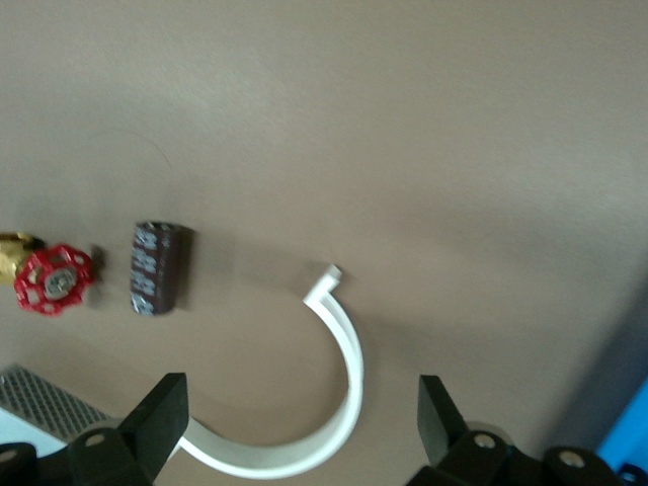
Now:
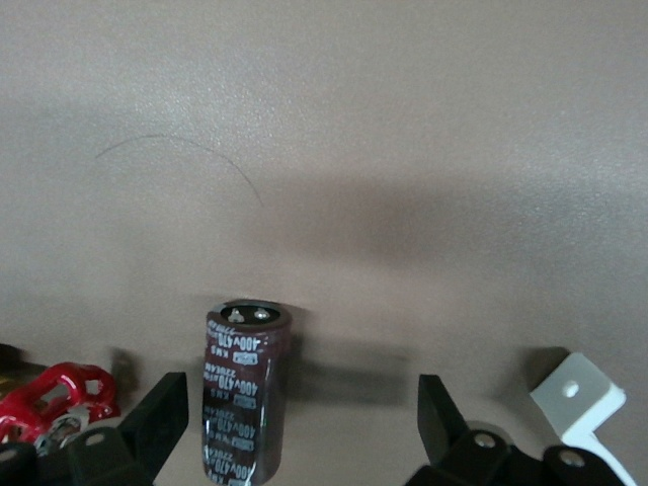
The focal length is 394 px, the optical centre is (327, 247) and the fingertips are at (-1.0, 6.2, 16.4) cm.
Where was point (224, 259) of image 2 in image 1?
[151, 199]
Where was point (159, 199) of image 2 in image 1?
[120, 165]
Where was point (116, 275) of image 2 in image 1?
[95, 202]
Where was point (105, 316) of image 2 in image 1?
[89, 225]
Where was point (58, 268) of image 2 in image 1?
[65, 196]
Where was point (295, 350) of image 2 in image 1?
[185, 249]
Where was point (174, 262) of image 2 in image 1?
[126, 198]
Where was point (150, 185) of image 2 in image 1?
[116, 157]
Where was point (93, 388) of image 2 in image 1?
[79, 260]
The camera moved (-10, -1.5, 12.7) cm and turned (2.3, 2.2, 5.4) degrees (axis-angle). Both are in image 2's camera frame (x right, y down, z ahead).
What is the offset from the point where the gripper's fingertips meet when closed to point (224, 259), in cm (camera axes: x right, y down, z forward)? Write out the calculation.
Same point in image 1: (151, 199)
Lens distortion: small
Corrected for the turn = (151, 199) rotated by (-2.3, -2.2, -5.4) degrees = (130, 232)
Disparity in x = 130 - 224 = -94 px
Pixels from centre = 130 - 327 = -197 px
Depth = (focal length * move right - pixels from centre * move ahead) / disparity = (394 * (-10) - (-197) * 12.7) / (-94) = (-3940 - (-2501.9)) / (-94) = -1438.1 / (-94) = 15.3 cm
Right of the camera = (x - centre x) * depth / focal length = (224 - 327) * 15.3 / 394 = -4.0 cm
Down from the camera = (y - centre y) * depth / focal length = (259 - 247) * 15.3 / 394 = 0.5 cm
Offset = (right, down, depth) - fingertips = (-4.0, 0.5, 15.3) - (-1.0, 6.2, 16.4) = (-3.0, -5.7, -1.1) cm
Would the fingertips close on that exact spot? no
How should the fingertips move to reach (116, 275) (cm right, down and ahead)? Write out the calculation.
Same point in image 1: (95, 202)
Lens distortion: small
Corrected for the turn = (95, 202) rotated by (-2.3, -2.2, -5.4) degrees = (72, 240)
Disparity in x = 72 - 116 = -44 px
Pixels from centre = 72 - 327 = -255 px
Depth = (focal length * move right - pixels from centre * move ahead) / disparity = (394 * (-10) - (-255) * 12.7) / (-44) = (-3940 - (-3238.5)) / (-44) = -701.5 / (-44) = 15.9 cm
Right of the camera = (x - centre x) * depth / focal length = (116 - 327) * 15.9 / 394 = -8.5 cm
Down from the camera = (y - centre y) * depth / focal length = (275 - 247) * 15.9 / 394 = 1.1 cm
Offset = (right, down, depth) - fingertips = (-8.5, 1.1, 15.9) - (-1.0, 6.2, 16.4) = (-7.5, -5.1, -0.5) cm
Would the fingertips close on that exact spot? no
